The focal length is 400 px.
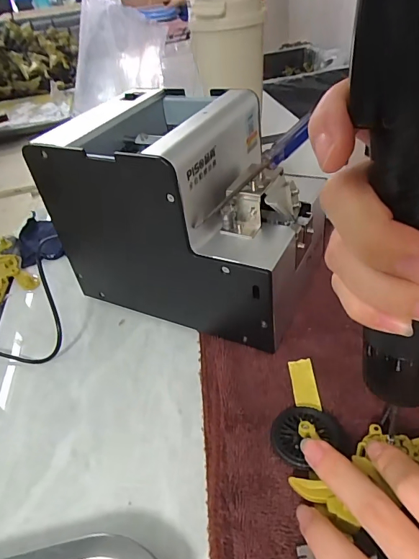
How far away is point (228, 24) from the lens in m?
0.417

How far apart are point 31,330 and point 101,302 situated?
0.062 m

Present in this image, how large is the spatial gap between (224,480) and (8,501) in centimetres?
13.0

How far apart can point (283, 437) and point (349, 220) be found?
0.486 feet

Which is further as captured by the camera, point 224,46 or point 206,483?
point 224,46

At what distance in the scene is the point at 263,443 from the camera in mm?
235

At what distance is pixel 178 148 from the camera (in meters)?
0.237

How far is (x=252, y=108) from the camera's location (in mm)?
300

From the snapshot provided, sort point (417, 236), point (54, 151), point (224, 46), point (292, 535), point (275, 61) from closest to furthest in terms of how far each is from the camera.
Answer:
1. point (417, 236)
2. point (292, 535)
3. point (54, 151)
4. point (224, 46)
5. point (275, 61)

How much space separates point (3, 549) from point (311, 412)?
188 mm

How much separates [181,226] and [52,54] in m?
0.902

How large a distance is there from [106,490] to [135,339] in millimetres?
117

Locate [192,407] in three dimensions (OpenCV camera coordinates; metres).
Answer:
(-0.011, 0.086, 0.271)

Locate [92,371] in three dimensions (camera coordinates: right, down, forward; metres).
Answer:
(-0.089, 0.070, 0.306)

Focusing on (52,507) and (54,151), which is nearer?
(52,507)

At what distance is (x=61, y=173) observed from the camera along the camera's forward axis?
27.2cm

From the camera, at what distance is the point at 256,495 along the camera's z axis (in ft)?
0.702

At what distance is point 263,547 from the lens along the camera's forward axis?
0.195m

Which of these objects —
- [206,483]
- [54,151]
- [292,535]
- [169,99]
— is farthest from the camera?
[169,99]

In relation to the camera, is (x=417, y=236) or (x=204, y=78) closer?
(x=417, y=236)

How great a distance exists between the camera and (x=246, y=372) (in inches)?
10.81

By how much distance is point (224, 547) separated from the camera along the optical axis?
20.2 cm

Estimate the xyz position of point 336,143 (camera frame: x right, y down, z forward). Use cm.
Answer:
(4.0, -4.2, 12.5)
